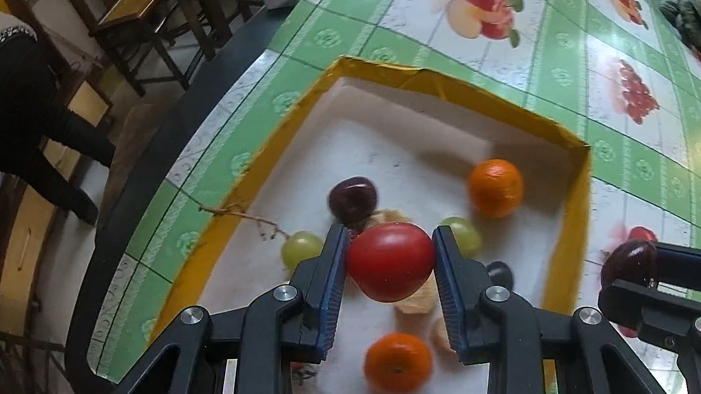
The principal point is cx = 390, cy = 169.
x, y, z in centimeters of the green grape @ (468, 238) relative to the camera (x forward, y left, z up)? (17.1, -4.5, -4.4)
